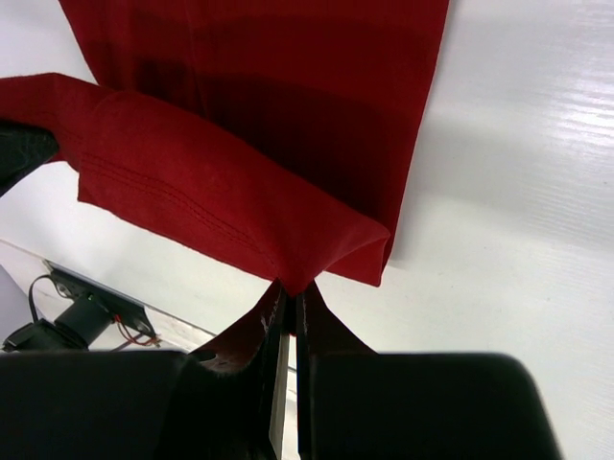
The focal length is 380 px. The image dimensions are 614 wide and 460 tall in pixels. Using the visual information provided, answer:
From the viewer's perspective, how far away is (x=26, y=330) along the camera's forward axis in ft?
1.621

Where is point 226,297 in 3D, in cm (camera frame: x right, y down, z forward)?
(-8.9, 7.0, 41.1)

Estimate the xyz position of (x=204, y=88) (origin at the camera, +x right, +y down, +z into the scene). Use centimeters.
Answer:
(-6.1, -8.5, 22.3)

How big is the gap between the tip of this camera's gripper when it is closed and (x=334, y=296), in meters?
0.180

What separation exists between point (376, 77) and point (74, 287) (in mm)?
600

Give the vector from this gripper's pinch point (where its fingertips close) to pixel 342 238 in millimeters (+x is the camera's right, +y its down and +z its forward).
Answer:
(19, -17, 4)

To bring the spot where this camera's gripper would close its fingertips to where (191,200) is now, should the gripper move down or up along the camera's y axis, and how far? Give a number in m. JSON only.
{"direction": "up", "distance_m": 0.032}

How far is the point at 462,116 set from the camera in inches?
7.19

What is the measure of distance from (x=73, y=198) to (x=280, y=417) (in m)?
0.434

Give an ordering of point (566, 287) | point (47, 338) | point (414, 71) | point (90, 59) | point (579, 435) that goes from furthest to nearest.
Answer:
1. point (47, 338)
2. point (579, 435)
3. point (90, 59)
4. point (566, 287)
5. point (414, 71)

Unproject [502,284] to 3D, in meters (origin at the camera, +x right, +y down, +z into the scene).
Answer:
(0.122, 0.032, 0.237)

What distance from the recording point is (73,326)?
540 millimetres

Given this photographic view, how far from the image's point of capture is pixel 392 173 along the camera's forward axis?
0.699 feet

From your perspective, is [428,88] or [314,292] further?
[428,88]

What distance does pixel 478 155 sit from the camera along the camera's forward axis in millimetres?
192

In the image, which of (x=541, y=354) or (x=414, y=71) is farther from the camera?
(x=541, y=354)

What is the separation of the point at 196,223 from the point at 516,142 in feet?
0.501

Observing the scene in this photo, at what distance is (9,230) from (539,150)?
70.2 cm

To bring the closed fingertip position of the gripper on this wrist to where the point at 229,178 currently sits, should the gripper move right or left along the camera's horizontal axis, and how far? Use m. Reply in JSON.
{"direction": "left", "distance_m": 0.026}

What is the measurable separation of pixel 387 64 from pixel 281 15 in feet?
0.183

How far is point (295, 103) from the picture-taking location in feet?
0.683

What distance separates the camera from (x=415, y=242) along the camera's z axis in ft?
0.807

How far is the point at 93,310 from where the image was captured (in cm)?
56.4

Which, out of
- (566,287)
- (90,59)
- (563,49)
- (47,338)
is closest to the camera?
(563,49)

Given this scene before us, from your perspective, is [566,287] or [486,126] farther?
[566,287]

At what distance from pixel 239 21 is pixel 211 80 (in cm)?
3.9

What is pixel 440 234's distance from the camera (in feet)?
0.766
